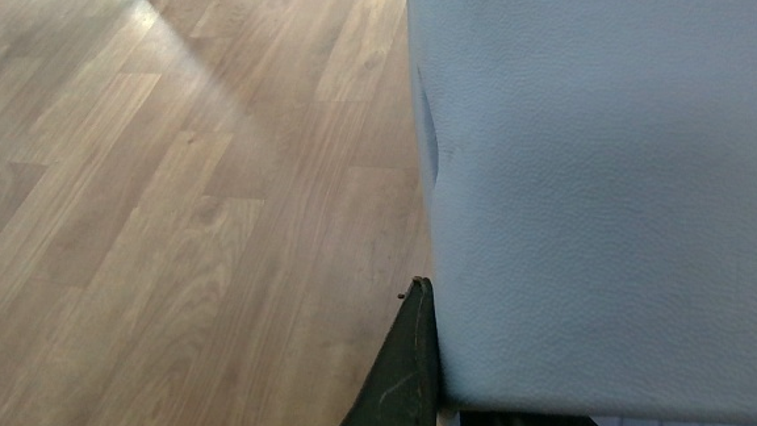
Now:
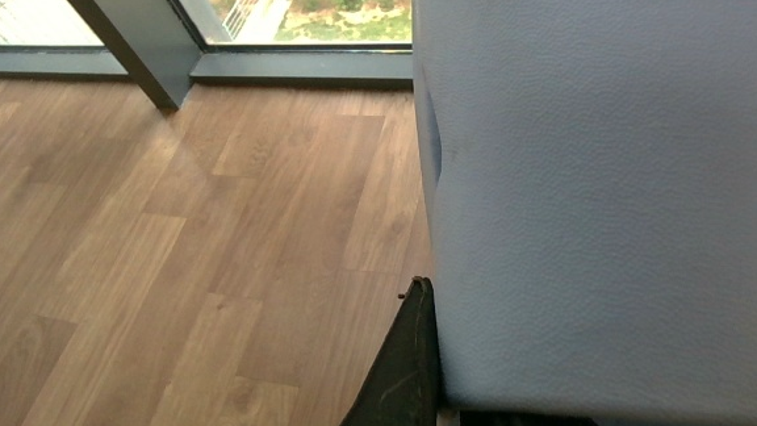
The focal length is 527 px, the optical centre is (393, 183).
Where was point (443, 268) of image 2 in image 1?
on the gripper
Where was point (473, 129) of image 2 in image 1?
moved
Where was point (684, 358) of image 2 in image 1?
on the gripper
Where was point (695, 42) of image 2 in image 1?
moved
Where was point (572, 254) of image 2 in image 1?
moved
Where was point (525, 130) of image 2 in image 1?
moved
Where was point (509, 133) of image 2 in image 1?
moved
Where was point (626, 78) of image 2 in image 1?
moved
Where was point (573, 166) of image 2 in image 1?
moved
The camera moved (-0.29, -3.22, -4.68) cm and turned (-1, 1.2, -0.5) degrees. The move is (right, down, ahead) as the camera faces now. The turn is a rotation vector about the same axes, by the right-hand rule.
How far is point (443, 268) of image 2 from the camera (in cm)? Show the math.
In image 1: it moves with the camera, so can't triangulate
Estimated depth ≈ 7.7 cm
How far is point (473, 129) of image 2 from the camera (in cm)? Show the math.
In image 1: it moved, so can't triangulate
Estimated depth ≈ 7.2 cm
